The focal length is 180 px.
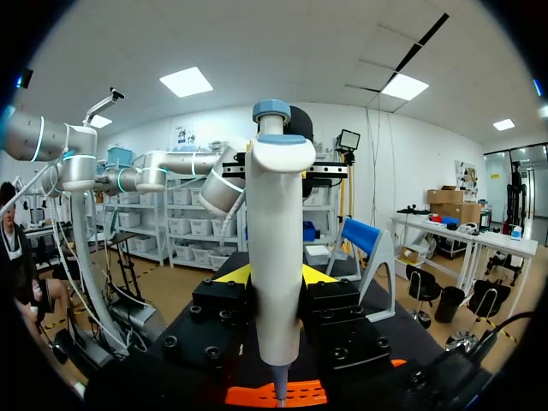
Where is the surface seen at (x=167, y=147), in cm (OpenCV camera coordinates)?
(-202.3, -96.5, 277.1)

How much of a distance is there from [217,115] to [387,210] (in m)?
3.317

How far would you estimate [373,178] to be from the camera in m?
2.648

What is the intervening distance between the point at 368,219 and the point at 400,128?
182.8 centimetres

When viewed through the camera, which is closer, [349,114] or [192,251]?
[192,251]

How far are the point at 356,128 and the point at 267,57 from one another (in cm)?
182.8

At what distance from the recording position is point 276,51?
1467 mm

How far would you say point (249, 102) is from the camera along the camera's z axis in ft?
8.708

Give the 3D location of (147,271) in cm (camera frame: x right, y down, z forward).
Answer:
(-190.3, 104.7, 198.6)

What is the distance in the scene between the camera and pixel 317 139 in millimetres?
2669

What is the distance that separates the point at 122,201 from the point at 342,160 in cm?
357.3

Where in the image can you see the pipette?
[278, 214]

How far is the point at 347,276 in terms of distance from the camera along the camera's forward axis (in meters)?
0.673

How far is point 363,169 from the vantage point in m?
2.651

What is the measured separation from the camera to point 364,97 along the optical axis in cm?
228.3

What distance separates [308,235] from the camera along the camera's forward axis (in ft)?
6.947

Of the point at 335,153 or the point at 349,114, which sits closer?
the point at 335,153

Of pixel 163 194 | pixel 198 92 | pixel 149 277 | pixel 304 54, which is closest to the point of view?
pixel 304 54
